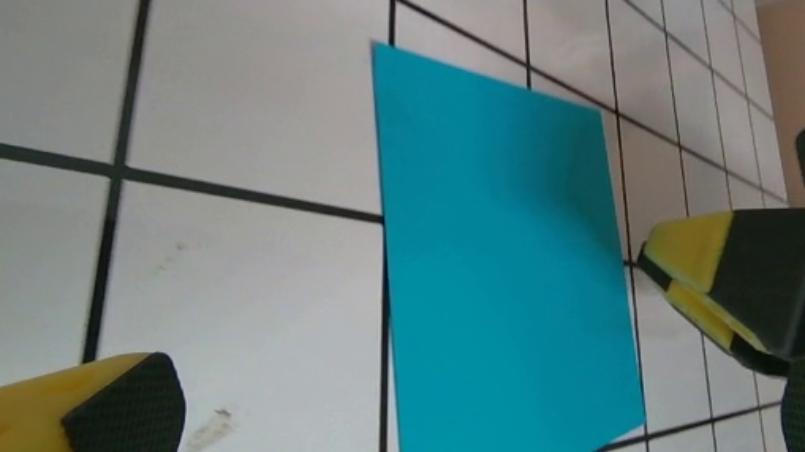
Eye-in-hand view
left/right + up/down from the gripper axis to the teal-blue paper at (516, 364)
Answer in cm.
Right 1.7 centimeters, then down 14.0 centimeters.
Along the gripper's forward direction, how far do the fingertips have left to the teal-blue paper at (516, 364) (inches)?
About 5.7 inches.
